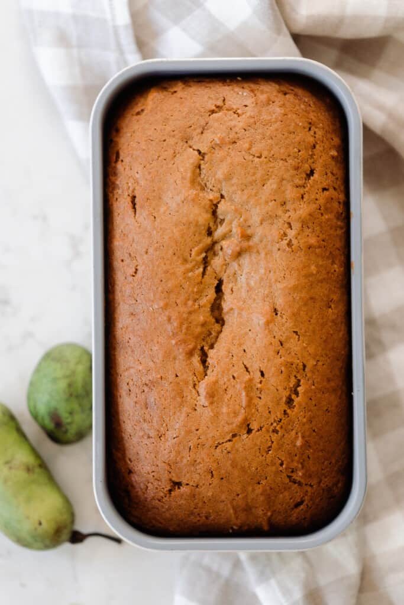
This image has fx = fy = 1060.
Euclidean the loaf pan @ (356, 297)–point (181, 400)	0.099 meters
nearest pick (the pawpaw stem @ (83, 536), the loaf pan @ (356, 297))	The loaf pan
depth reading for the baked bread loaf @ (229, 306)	0.517 meters
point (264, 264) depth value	0.514 meters
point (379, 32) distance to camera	0.568 meters
